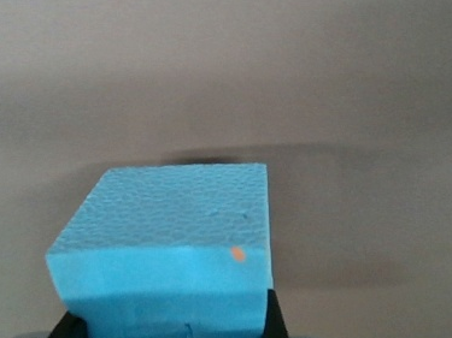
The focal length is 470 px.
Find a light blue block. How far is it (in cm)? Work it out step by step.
Pixel: (159, 261)
Edges: (62, 299), (265, 296)
Size in the image = sqrt((265 - 62)^2 + (299 - 296)^2) = 203 px
Actual size: about 5.5 cm
Distance = focal length * actual size / size in the image = 470 * 5.5 / 203 = 12.7 cm
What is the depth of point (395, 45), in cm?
18.0
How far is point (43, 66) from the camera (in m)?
0.192
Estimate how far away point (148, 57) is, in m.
0.188
